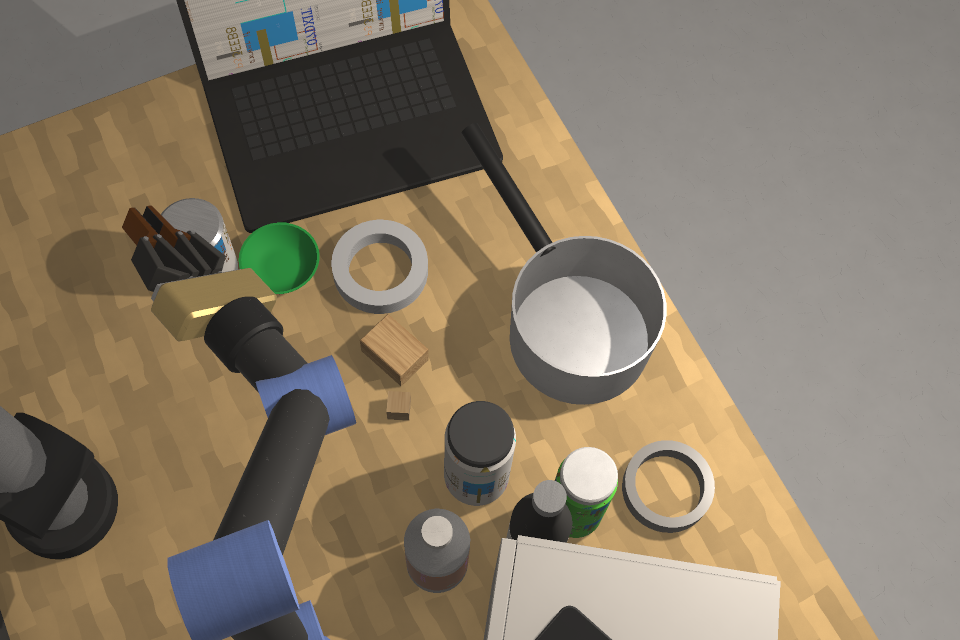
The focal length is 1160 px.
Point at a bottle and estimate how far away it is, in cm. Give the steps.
Position in the image: (437, 550)
Endpoints: (405, 551), (469, 551)
Apparent size = 469 - 405 = 64 px
True size ≈ 6.3 cm
Distance = focal length × true size / apparent size = 1160 × 6.3 / 64 = 114.2 cm
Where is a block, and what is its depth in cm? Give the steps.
Position in the image: (394, 350)
Endpoints: (371, 329), (417, 370)
Apparent size = √((417 - 371)² + (370 - 329)²) = 62 px
True size ≈ 7.1 cm
Distance = focal length × true size / apparent size = 1160 × 7.1 / 62 = 132.8 cm
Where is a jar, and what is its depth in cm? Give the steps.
Position in the image: (478, 452)
Endpoints: (444, 453), (513, 453)
Apparent size = 513 - 444 = 69 px
True size ≈ 6.9 cm
Distance = focal length × true size / apparent size = 1160 × 6.9 / 69 = 116.0 cm
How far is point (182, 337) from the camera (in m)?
1.013
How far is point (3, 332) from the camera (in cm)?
134.1
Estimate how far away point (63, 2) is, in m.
2.595
